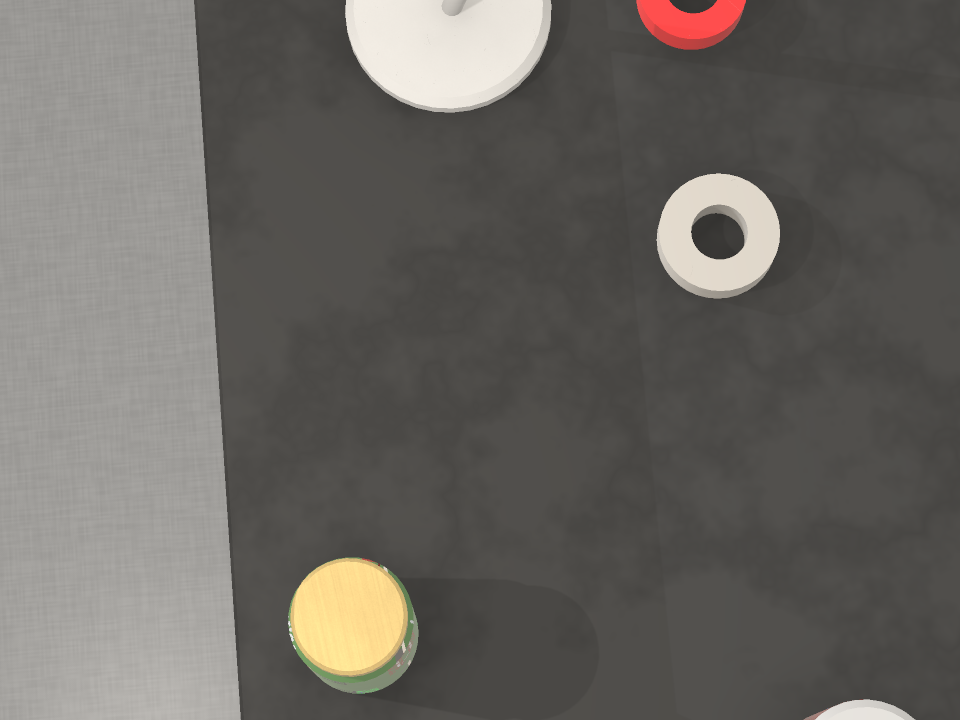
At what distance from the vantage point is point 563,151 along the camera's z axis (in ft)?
4.62

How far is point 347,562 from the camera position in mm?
1250

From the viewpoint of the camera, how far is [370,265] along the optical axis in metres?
1.40

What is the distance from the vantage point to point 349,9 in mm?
1411

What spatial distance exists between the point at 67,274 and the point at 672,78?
0.92 m

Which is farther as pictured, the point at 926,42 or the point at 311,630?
the point at 926,42

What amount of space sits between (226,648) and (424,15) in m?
0.87

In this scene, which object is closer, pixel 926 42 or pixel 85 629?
pixel 926 42

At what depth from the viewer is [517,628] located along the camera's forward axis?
135.6 centimetres

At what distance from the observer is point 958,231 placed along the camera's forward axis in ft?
4.59

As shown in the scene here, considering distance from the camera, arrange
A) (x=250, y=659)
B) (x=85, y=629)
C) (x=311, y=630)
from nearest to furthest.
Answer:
(x=311, y=630), (x=250, y=659), (x=85, y=629)

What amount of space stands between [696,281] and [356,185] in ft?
0.67

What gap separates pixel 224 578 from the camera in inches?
84.21

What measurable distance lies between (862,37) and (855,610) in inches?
13.11

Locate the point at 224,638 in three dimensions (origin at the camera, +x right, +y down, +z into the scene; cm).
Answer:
(-22.2, 24.2, 212.9)

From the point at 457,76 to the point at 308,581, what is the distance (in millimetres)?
323

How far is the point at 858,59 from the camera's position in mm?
1420

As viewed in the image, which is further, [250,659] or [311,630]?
[250,659]

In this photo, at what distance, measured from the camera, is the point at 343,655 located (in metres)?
1.24

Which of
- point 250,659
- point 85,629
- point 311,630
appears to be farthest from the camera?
point 85,629

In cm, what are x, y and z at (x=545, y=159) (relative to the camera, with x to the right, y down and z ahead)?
(3.8, -11.5, 140.9)

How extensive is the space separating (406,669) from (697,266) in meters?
0.28

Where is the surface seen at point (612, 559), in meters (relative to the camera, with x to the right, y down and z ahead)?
(0.074, 0.111, 1.363)
